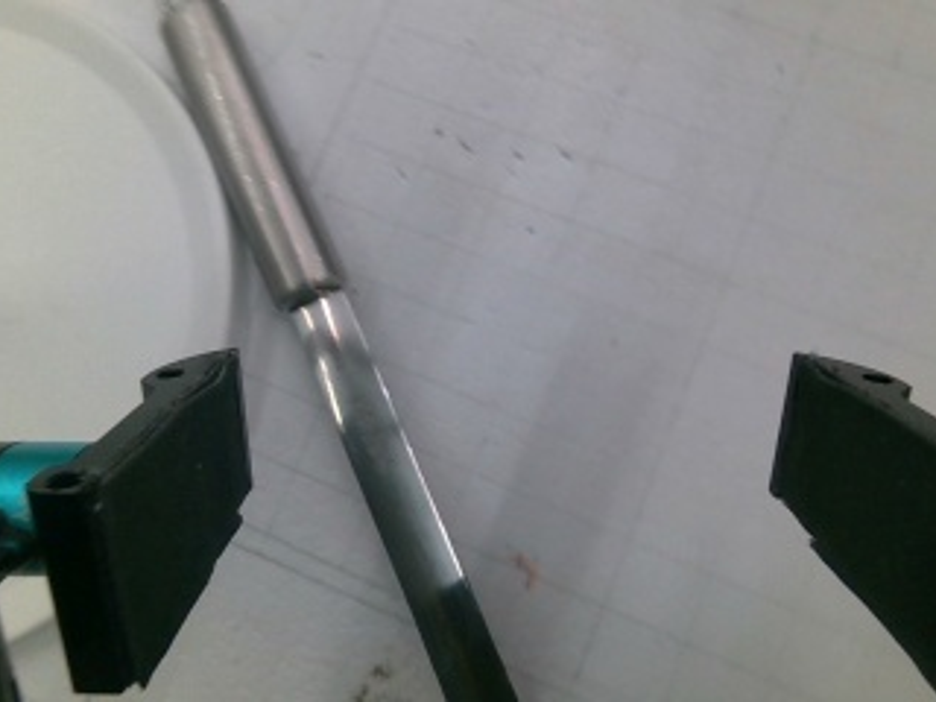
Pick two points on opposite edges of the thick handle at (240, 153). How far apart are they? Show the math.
Real size ≈ 1.9 cm
Edges: (217, 163), (273, 139)
Size in pixels = √((273 − 217)² + (163 − 139)²) = 61 px
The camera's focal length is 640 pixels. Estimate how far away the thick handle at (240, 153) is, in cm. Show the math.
Distance from the camera = focal length × real size / size in pixels = 640 × 1.9 / 61 = 19.9 cm
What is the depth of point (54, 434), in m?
0.18
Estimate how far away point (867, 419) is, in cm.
8.1
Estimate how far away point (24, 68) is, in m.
0.20
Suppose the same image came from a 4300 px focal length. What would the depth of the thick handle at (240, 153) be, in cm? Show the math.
Distance from the camera = focal length × real size / size in pixels = 4300 × 1.9 / 61 = 133.9 cm
